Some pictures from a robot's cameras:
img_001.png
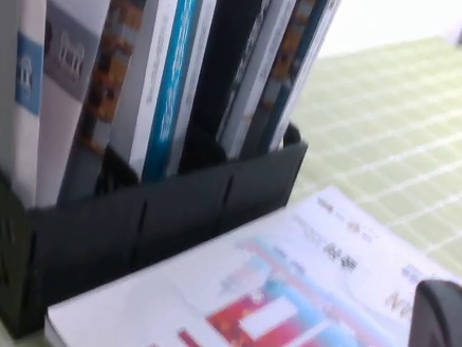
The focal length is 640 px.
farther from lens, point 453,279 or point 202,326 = point 453,279
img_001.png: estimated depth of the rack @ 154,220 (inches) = 18.3
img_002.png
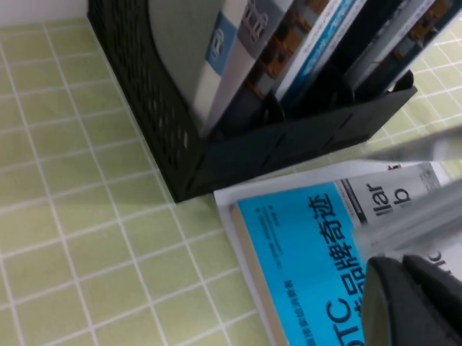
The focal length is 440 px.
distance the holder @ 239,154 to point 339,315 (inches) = 6.8
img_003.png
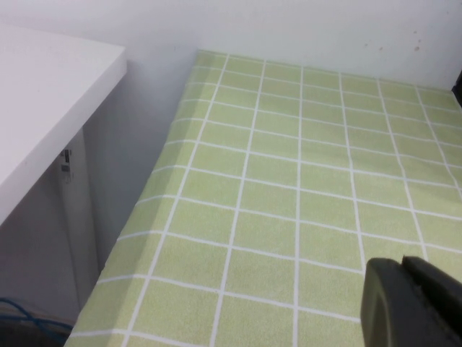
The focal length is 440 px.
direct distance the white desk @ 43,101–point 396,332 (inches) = 17.8
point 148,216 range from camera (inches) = 13.5
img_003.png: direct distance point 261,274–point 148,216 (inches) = 3.9
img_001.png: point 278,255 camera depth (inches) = 21.3
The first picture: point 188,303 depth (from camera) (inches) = 18.6
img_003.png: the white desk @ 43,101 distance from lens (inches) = 18.1
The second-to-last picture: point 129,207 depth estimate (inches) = 16.4
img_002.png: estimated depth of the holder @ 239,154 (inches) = 15.3
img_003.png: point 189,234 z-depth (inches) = 13.0
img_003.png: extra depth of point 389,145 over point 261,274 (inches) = 6.2
